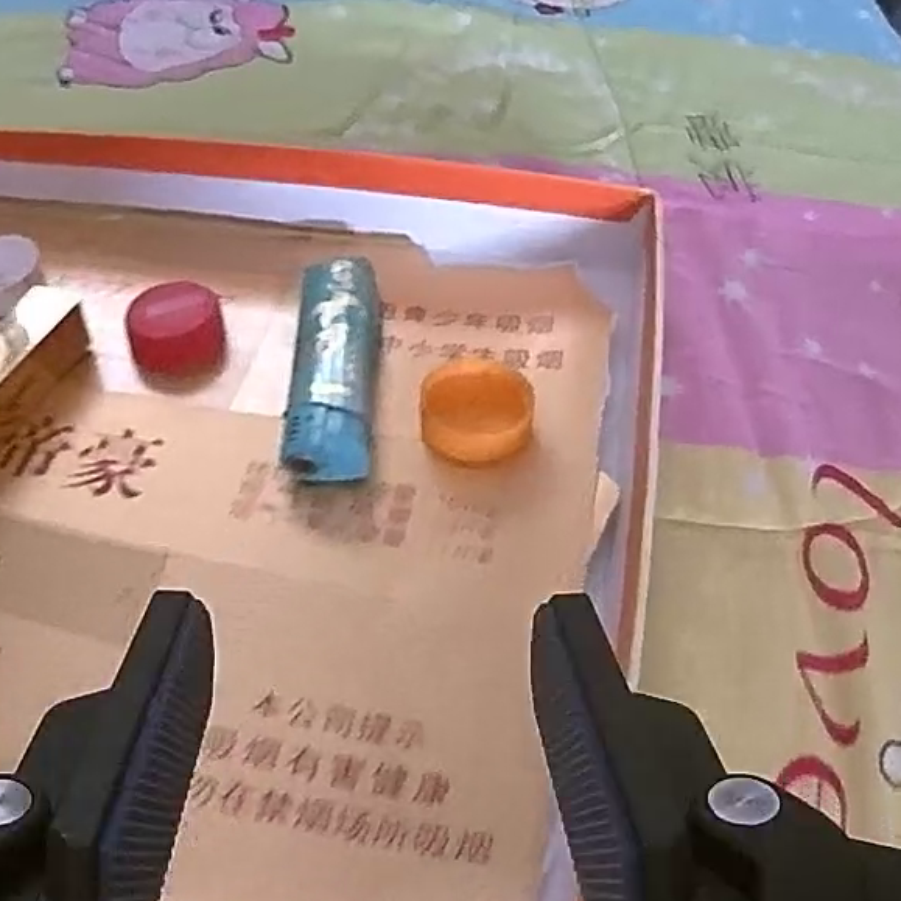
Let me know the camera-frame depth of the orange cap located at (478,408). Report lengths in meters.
0.252 m

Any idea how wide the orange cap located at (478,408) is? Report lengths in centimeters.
2.9 cm

